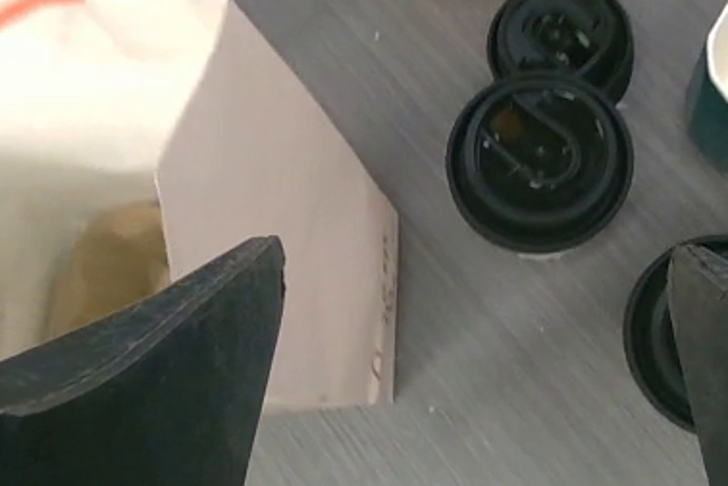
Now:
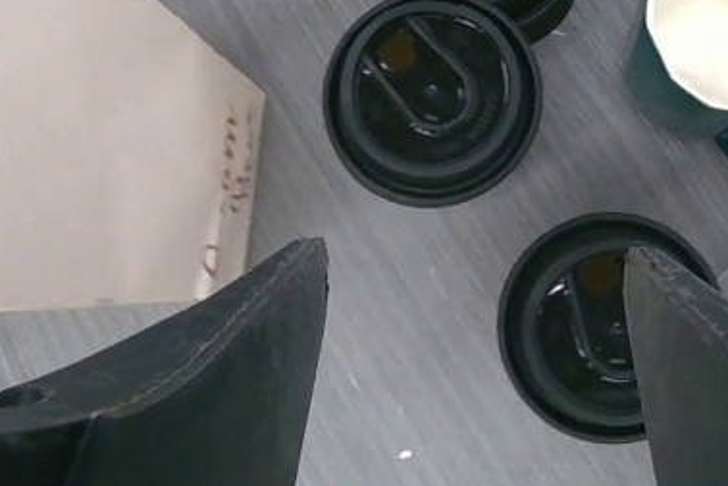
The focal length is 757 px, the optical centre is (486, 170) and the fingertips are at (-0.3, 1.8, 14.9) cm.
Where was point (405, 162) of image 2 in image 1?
[527, 213]
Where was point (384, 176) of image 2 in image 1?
[510, 229]
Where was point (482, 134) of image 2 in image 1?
[589, 181]
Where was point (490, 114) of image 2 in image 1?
[593, 165]
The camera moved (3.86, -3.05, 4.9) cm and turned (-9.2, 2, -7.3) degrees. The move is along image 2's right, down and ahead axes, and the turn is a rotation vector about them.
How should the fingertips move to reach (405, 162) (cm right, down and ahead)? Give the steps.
Same point in image 1: (527, 213)
Lens distortion: small
Corrected for the turn = (527, 213) rotated by (9.2, -2, 7.3) degrees = (503, 95)
Parallax in x = 503 - 405 = 98 px
Pixels from centre = 503 - 486 = 17 px
Depth = (focal length × move right - pixels from centre × move ahead) / parallax = (757 × 3.86 - 17 × 4.9) / 98 = (2922.02 - 83.3) / 98 = 2838.72 / 98 = 29.0 cm
Right of the camera = (x - centre x) × depth / focal length = (405 - 486) × 29.0 / 757 = -3.1 cm
Down from the camera = (y - centre y) × depth / focal length = (162 - 170) × 29.0 / 757 = -0.3 cm
Offset = (right, down, depth) - fingertips = (-3.1, -0.3, 29.0) - (-0.3, 1.8, 14.9) = (-2.8, -2.1, 14.1) cm
Is that point where the fingertips would close? no
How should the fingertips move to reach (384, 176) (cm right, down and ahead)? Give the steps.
Same point in image 1: (510, 229)
Lens distortion: small
Corrected for the turn = (510, 229) rotated by (9.2, -2, 7.3) degrees = (484, 108)
Parallax in x = 484 - 384 = 100 px
Pixels from centre = 484 - 486 = -2 px
Depth = (focal length × move right - pixels from centre × move ahead) / parallax = (757 × 3.86 - (-2) × 4.9) / 100 = (2922.02 - (-9.8)) / 100 = 2931.82 / 100 = 29.3 cm
Right of the camera = (x - centre x) × depth / focal length = (384 - 486) × 29.3 / 757 = -3.9 cm
Down from the camera = (y - centre y) × depth / focal length = (176 - 170) × 29.3 / 757 = 0.2 cm
Offset = (right, down, depth) - fingertips = (-3.9, 0.2, 29.3) - (-0.3, 1.8, 14.9) = (-3.6, -1.6, 14.4) cm
Is that point where the fingertips would close? no
